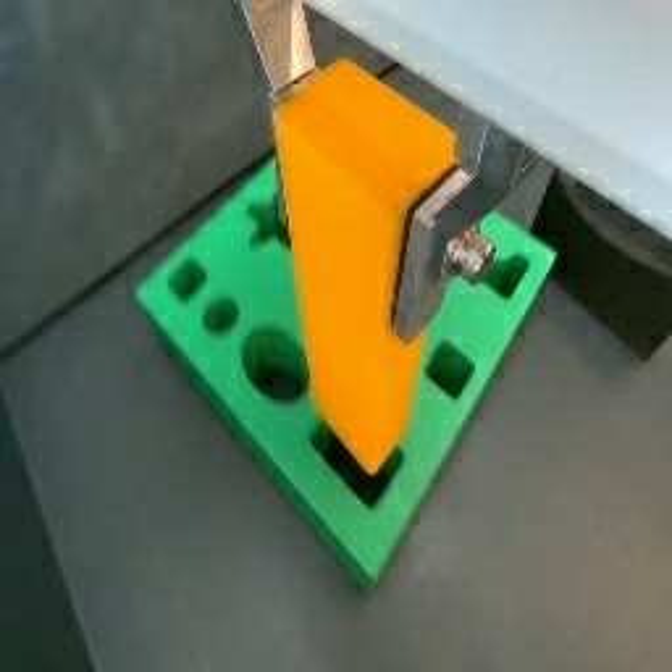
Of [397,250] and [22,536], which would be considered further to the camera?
[22,536]

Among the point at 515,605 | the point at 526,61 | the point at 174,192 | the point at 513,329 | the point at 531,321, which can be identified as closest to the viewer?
the point at 526,61

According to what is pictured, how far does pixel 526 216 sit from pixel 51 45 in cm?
43.9

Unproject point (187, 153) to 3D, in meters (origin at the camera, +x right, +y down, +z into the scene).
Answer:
(-0.138, -0.137, 0.403)

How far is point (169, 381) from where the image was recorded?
333mm

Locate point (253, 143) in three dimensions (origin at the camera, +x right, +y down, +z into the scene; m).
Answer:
(-0.079, -0.156, 0.435)

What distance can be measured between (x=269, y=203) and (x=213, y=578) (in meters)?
0.22

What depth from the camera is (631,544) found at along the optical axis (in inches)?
10.59

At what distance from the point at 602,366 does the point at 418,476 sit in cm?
19.0

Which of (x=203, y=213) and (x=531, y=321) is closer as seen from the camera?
(x=531, y=321)

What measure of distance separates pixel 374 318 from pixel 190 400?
0.23 m

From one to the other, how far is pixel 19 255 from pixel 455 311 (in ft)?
1.17

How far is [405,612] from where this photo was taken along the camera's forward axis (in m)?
0.26

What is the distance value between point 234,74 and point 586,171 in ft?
1.38

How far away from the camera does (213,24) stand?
401mm

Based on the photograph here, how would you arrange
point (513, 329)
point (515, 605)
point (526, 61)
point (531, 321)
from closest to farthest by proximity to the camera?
point (526, 61) < point (515, 605) < point (513, 329) < point (531, 321)

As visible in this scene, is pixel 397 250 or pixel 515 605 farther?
pixel 515 605

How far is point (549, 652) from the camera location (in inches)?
9.66

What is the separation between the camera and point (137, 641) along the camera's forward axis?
10.06 inches

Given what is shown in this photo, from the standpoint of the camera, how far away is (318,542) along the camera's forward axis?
27.7cm

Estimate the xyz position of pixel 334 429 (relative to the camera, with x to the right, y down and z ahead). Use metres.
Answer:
(0.004, 0.039, 0.237)

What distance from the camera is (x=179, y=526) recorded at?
285mm

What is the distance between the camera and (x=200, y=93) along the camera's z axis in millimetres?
403
